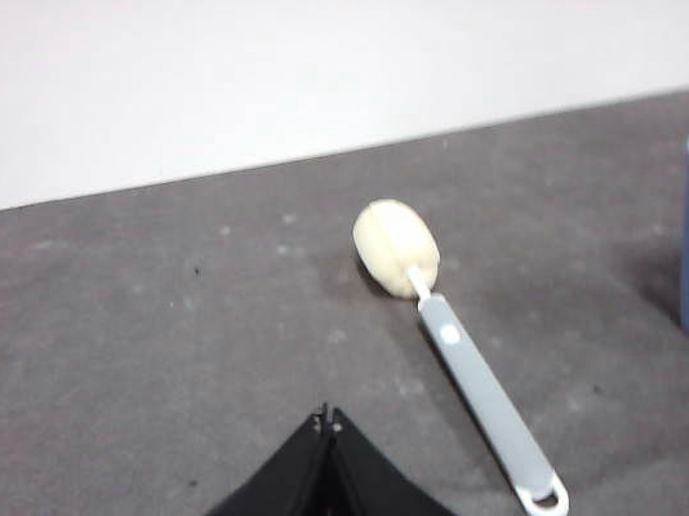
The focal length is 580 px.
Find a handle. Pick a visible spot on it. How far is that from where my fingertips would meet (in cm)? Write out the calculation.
Where the fingertips would meet: at (327, 428), depth ~ 13.3 cm
Handle: at (530, 474), depth ~ 26.3 cm
Ahead = object depth - fingertip depth = 26.3 - 13.3 = 13.0 cm
Right of the fingertips ~ 9.1 cm
Down from the fingertips ~ 4.6 cm
Distance = sqrt(ahead**2 + right**2 + down**2) = sqrt(13.0**2 + 9.1**2 + 4.6**2) = 16.5 cm
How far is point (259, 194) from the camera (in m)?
0.656
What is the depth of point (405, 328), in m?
0.396
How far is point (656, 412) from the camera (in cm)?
30.2
